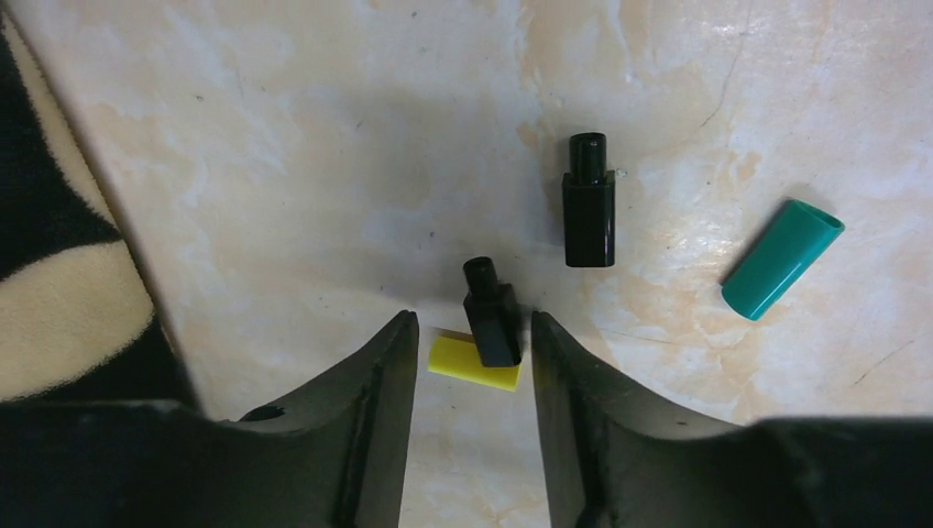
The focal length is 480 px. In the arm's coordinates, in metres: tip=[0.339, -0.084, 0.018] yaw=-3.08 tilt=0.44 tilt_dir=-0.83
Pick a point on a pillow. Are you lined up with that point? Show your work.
Pillow: at (66, 297)
Spot straight below the gripper: (474, 325)
Error right in the image ≈ -0.130 m
Error up in the image ≈ 0.004 m
Image right, in the arm's axes = (cos(yaw), sin(yaw)) = (cos(-3.08), sin(-3.08)) = (-0.998, -0.062)
Image up, in the arm's axes = (-sin(yaw), cos(yaw)) = (0.062, -0.998)
Move = error right × image right + error up × image up = -0.130 × (-0.998, -0.062) + 0.004 × (0.062, -0.998) = (0.130, 0.004) m
Goal = tip + move = (0.339, -0.084) + (0.130, 0.004) = (0.469, -0.080) m
Length of the move = √(0.130² + 0.004²) = 0.130 m
Lined up (within 0.02 m)? 0.130 ≥ 0.02, so no
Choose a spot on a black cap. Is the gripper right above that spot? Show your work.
Black cap: at (493, 315)
Spot straight below the gripper: (474, 325)
Error right in the image ≈ 0.007 m
Error up in the image ≈ 0.008 m
Image right, in the arm's axes = (cos(yaw), sin(yaw)) = (cos(-3.08), sin(-3.08)) = (-0.998, -0.062)
Image up, in the arm's axes = (-sin(yaw), cos(yaw)) = (0.062, -0.998)
Move = error right × image right + error up × image up = 0.007 × (-0.998, -0.062) + 0.008 × (0.062, -0.998) = (-0.006, -0.008) m
Goal = tip + move = (0.339, -0.084) + (-0.006, -0.008) = (0.333, -0.092) m
Length of the move = √((-0.006)² + (-0.008)²) = 0.010 m
Lined up (within 0.02 m)? 0.010 < 0.02, so yes
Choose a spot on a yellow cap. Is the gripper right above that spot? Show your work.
Yellow cap: at (450, 356)
Spot straight below the gripper: (474, 325)
Error right in the image ≈ -0.008 m
Error up in the image ≈ -0.015 m
Image right, in the arm's axes = (cos(yaw), sin(yaw)) = (cos(-3.08), sin(-3.08)) = (-0.998, -0.062)
Image up, in the arm's axes = (-sin(yaw), cos(yaw)) = (0.062, -0.998)
Move = error right × image right + error up × image up = -0.008 × (-0.998, -0.062) + (-0.015) × (0.062, -0.998) = (0.007, 0.015) m
Goal = tip + move = (0.339, -0.084) + (0.007, 0.015) = (0.346, -0.069) m
Length of the move = √(0.007² + 0.015²) = 0.017 m
Lined up (within 0.02 m)? 0.017 < 0.02, so yes
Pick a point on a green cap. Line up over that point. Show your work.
Green cap: at (781, 260)
Spot straight below the gripper: (474, 325)
Error right in the image ≈ 0.078 m
Error up in the image ≈ 0.034 m
Image right, in the arm's axes = (cos(yaw), sin(yaw)) = (cos(-3.08), sin(-3.08)) = (-0.998, -0.062)
Image up, in the arm's axes = (-sin(yaw), cos(yaw)) = (0.062, -0.998)
Move = error right × image right + error up × image up = 0.078 × (-0.998, -0.062) + 0.034 × (0.062, -0.998) = (-0.076, -0.039) m
Goal = tip + move = (0.339, -0.084) + (-0.076, -0.039) = (0.263, -0.123) m
Length of the move = √((-0.076)² + (-0.039)²) = 0.085 m
Lined up already (within 0.02 m)? 0.085 ≥ 0.02, so no
